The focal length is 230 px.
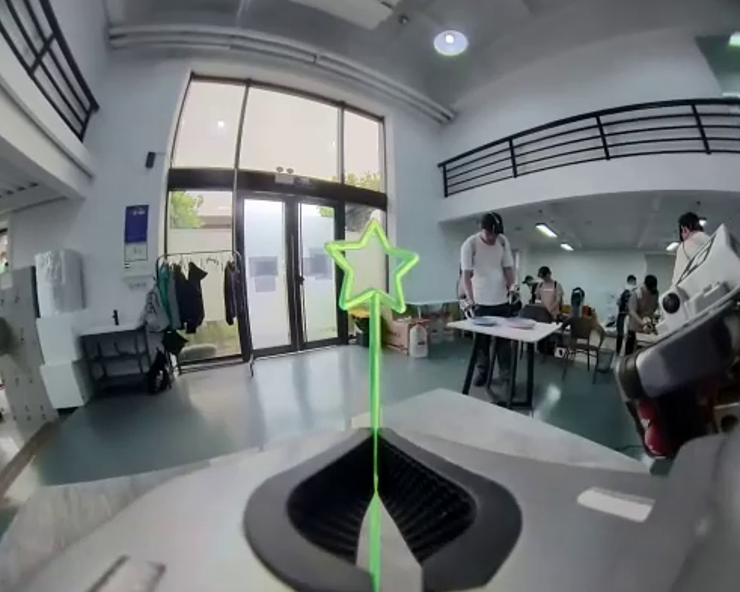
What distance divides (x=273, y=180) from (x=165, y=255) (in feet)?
5.83

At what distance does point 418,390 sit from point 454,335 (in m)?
2.21

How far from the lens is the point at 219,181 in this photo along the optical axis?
2592 millimetres

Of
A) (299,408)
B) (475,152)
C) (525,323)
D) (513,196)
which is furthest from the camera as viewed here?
(475,152)

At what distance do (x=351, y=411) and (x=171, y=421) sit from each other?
159.8 cm

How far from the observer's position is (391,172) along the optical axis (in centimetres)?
389.4

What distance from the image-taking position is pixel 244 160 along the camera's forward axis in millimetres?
2778

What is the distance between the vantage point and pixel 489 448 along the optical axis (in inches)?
15.54

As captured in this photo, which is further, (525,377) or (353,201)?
(353,201)

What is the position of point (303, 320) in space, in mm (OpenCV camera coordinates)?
(-1028, 366, 3416)

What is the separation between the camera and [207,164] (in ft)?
8.22

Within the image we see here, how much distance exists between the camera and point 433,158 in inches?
168.71

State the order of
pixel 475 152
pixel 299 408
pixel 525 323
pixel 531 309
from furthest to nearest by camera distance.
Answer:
1. pixel 475 152
2. pixel 531 309
3. pixel 299 408
4. pixel 525 323

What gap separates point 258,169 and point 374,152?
7.101 ft

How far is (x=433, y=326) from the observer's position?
3.76 metres

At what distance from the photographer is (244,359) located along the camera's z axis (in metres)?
2.90

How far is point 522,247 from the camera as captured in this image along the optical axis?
588.6 centimetres

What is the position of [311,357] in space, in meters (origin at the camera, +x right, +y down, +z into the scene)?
(-0.861, 0.895, 3.163)

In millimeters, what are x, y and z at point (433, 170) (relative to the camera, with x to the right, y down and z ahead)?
(1283, -2588, 4301)

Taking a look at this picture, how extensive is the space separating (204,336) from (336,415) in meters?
2.20

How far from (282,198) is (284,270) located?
108.2 centimetres

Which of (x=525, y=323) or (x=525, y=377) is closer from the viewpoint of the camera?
(x=525, y=323)
